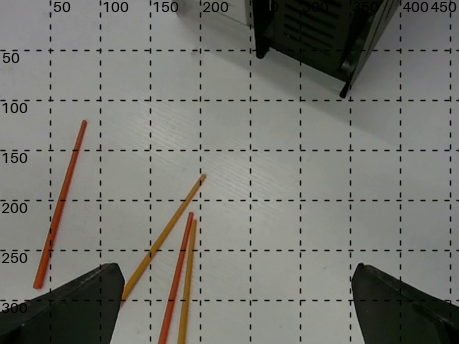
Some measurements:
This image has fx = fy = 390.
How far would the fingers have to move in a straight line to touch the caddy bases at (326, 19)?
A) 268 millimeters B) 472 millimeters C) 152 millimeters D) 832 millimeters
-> A
